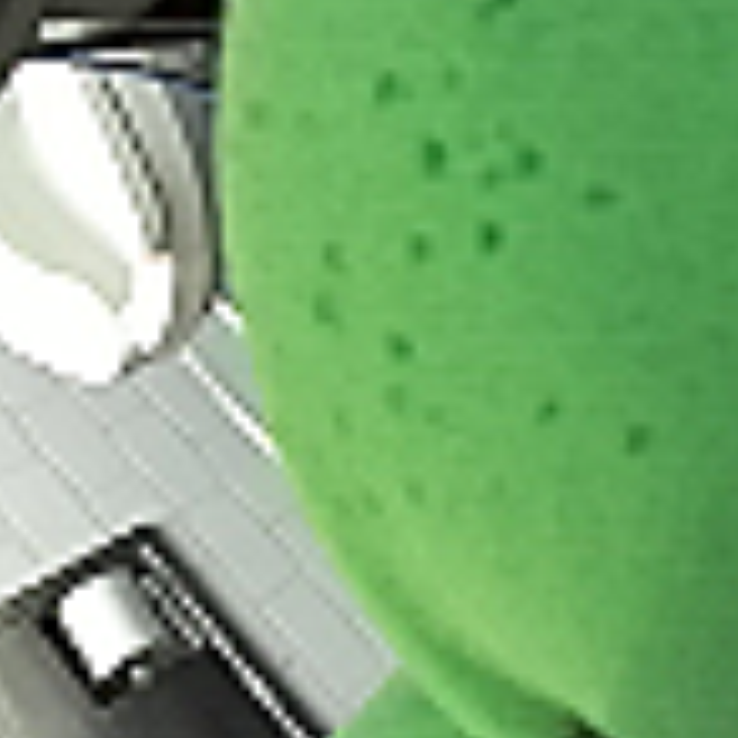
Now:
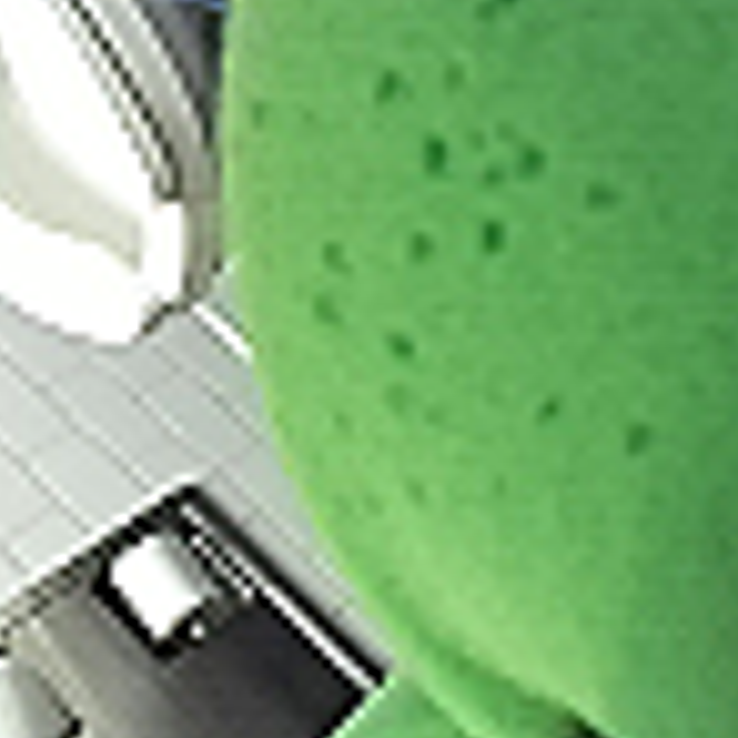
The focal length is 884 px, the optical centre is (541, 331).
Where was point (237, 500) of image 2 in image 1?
[194, 543]
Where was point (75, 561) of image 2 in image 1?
[26, 591]
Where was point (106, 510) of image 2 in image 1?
[63, 542]
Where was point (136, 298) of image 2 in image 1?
[119, 339]
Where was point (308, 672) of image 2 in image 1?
[249, 728]
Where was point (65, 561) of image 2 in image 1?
[15, 591]
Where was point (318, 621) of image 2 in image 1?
[264, 676]
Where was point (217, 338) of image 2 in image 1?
[196, 380]
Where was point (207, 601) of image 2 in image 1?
[153, 644]
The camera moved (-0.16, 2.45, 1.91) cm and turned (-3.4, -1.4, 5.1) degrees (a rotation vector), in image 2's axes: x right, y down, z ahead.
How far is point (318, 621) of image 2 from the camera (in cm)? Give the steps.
Same point in image 1: (264, 676)
Lens distortion: small
With the camera's turn undone = (264, 676) rotated by (3.4, 1.4, -5.1) degrees = (322, 636)
Shift in y = 636 - 621 = 15 px
Pixels from centre = 636 - 331 = 305 px
Depth = (focal length × move down - pixels from centre × move ahead) / shift = (884 × 2.45 - 305 × 1.91) / 15 = (2165.8 - 582.55) / 15 = 1583.25 / 15 = 105.5 cm
